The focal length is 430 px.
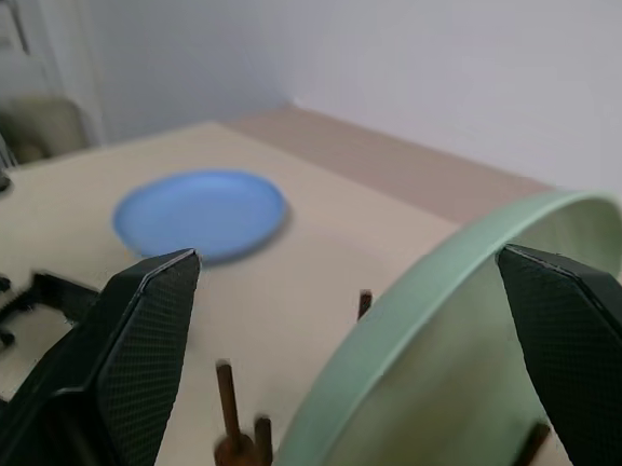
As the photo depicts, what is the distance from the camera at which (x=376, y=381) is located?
0.274 feet

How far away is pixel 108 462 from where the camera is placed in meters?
0.060

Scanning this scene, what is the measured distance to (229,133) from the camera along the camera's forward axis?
771 millimetres

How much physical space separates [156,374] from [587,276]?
78 millimetres

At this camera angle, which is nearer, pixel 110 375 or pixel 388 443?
pixel 110 375

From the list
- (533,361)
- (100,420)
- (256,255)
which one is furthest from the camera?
(256,255)

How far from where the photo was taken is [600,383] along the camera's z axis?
66mm

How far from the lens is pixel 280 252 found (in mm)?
450

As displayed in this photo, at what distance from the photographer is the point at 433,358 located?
13.2cm

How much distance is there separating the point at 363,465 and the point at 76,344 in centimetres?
10.6

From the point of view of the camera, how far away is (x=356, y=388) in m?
0.084

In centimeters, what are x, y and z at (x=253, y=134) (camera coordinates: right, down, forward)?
(-10.5, -17.9, 77.3)

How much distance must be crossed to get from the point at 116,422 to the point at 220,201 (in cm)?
48.9

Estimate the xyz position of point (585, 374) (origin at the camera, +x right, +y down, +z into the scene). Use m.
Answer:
(0.046, 0.024, 0.070)

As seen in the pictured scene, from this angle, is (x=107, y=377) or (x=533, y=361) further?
(x=533, y=361)

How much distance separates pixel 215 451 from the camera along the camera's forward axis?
0.799ft

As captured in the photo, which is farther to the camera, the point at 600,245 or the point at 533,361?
the point at 600,245

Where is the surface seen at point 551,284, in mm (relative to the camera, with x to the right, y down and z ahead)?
(45, 10, 80)

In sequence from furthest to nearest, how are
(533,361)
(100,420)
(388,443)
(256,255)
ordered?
1. (256,255)
2. (388,443)
3. (533,361)
4. (100,420)

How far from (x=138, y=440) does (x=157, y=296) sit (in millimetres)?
24

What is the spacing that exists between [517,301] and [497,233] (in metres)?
0.018

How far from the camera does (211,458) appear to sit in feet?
0.848

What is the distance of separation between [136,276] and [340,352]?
4.6 cm
